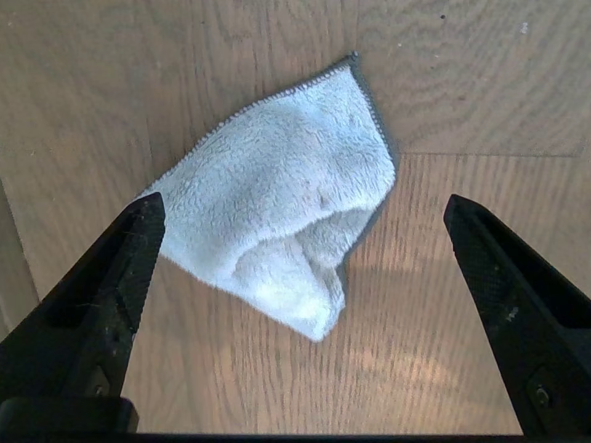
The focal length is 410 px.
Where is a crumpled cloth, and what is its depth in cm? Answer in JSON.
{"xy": [285, 227], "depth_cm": 19.4}
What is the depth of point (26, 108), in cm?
25.1
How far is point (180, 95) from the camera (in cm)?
23.5
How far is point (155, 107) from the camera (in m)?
0.240
